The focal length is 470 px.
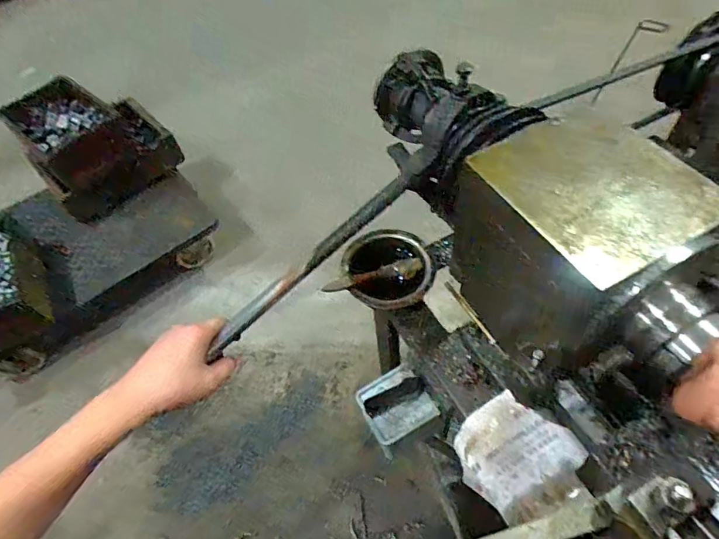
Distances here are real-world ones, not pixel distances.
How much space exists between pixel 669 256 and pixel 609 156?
112 mm

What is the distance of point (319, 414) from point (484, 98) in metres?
1.09

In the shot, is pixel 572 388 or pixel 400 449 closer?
pixel 572 388

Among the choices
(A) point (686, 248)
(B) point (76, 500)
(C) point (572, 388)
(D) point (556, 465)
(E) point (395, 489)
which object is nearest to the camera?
(A) point (686, 248)

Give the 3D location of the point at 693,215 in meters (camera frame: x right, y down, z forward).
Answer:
(0.268, -0.043, 0.376)

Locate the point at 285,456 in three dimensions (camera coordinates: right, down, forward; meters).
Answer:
(-0.208, 0.525, 1.320)

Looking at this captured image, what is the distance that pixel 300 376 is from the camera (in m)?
1.47

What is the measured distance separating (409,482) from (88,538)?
776mm

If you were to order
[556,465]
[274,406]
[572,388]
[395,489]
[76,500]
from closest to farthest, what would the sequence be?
[572,388]
[556,465]
[76,500]
[395,489]
[274,406]

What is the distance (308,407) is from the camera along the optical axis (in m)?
1.40

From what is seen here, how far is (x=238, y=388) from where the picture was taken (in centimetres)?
133.2

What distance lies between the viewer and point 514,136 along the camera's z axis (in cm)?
45.5

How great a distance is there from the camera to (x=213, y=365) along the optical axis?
1.510 ft

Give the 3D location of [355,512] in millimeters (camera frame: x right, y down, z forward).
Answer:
(-9, 636, 1229)

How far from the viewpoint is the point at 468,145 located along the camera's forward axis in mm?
532

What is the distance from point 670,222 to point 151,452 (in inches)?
48.37

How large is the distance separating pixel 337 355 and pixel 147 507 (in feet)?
2.13

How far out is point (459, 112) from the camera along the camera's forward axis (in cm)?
52.7

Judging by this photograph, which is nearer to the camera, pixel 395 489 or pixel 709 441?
pixel 709 441

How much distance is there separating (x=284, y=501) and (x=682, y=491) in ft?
3.81

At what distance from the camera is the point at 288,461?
1312 millimetres

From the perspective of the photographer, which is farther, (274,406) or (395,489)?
(274,406)

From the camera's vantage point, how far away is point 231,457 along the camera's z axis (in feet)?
4.23
